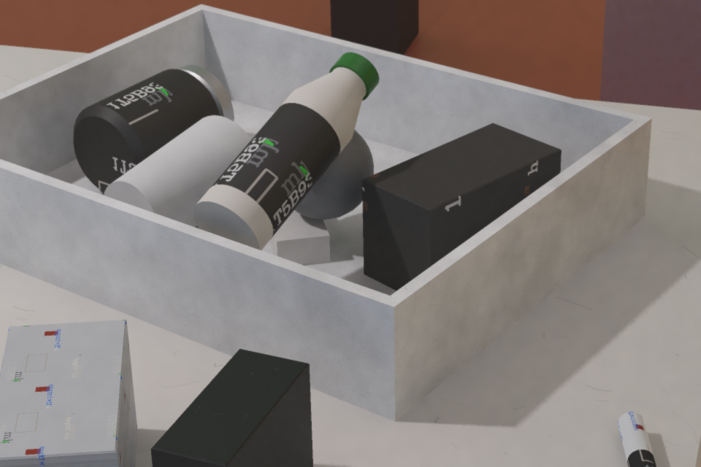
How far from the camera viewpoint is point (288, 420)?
0.83 m

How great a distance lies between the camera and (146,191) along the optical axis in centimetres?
105.2

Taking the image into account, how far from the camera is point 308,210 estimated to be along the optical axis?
41.89 inches

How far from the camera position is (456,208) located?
3.295 feet

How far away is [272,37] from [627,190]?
1.060 ft

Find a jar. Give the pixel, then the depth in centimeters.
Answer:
(144, 120), 113.3 centimeters

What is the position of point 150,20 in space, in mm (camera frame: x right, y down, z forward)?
(-470, -501, 3824)

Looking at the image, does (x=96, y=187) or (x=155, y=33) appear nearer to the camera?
(x=96, y=187)

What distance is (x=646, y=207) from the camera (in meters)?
1.14

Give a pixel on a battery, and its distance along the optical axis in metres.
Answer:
(635, 441), 0.873 metres

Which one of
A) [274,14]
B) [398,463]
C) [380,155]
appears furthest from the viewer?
[274,14]

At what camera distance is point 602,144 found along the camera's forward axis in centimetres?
105.8

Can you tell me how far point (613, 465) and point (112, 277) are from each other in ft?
1.11

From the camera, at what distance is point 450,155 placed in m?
1.05

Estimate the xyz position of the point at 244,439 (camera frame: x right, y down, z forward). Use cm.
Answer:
(-5.1, 9.9, 78.3)

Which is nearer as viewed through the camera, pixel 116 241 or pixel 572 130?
pixel 116 241

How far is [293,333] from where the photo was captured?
94.0cm

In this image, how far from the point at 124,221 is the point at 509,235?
0.23m

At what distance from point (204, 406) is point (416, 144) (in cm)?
45.2
